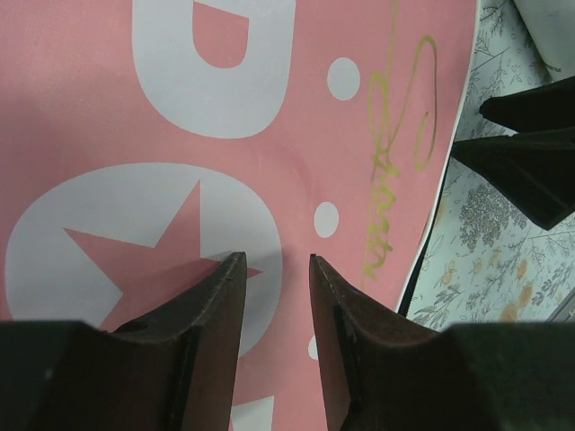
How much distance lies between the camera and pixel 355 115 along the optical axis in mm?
170

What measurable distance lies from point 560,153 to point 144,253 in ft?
0.74

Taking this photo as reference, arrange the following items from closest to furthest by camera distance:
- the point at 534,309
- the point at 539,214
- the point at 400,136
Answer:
the point at 400,136, the point at 539,214, the point at 534,309

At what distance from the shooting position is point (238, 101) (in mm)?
137

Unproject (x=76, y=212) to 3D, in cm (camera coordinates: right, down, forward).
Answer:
(-6.6, -0.2, 11.3)

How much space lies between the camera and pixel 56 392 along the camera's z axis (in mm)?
32

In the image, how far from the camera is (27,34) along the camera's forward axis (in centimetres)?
9.9

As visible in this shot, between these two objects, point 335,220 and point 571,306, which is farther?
point 571,306

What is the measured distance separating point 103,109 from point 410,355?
11.3 cm

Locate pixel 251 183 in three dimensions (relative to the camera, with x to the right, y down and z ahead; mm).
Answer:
(-12, -15, 146)

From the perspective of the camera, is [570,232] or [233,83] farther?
[570,232]

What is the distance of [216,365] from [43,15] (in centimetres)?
11.0

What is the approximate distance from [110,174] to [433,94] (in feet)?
0.56

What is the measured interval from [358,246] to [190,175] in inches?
3.82

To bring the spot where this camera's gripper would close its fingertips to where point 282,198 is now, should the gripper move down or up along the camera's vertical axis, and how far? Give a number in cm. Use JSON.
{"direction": "up", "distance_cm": 2.7}

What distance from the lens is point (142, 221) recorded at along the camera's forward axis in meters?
0.12

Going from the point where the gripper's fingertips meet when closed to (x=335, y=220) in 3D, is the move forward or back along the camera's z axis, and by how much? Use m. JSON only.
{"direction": "forward", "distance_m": 0.025}

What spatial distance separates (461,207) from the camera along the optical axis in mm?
289

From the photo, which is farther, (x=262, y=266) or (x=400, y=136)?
(x=400, y=136)

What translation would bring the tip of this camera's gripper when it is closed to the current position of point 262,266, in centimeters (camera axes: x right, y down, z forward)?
(-0.6, 0.3, 0.5)

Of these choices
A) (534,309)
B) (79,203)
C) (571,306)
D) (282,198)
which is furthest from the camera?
(571,306)

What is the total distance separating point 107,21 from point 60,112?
0.105 feet

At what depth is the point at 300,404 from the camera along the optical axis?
0.18 metres

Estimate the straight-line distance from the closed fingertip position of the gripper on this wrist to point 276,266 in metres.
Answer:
0.01

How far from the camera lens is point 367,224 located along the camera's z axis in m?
0.19

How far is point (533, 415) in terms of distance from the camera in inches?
1.14

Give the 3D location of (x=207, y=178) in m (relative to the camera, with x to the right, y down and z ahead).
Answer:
(-0.028, -0.016, 0.135)
